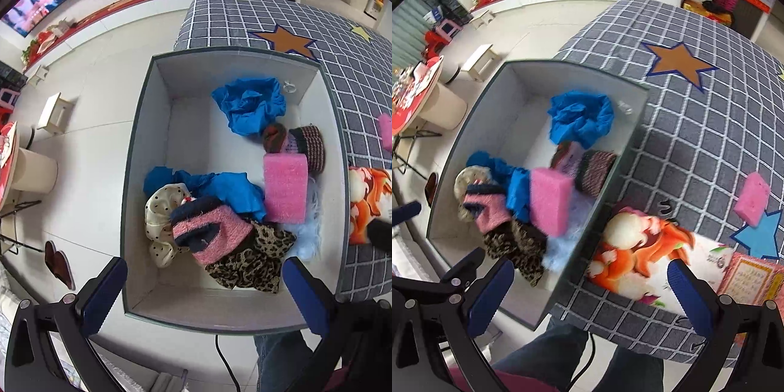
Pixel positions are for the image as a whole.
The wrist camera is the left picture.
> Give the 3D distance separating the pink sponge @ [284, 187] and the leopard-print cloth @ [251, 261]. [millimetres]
~76 mm
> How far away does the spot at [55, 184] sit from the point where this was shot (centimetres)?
It's 102.5 cm away.
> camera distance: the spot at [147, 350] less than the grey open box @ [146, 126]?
no
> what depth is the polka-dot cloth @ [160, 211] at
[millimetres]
Its depth is about 169 mm.
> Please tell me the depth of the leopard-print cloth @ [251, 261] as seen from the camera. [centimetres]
It's 15.9 cm away.
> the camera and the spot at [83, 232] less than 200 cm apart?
yes
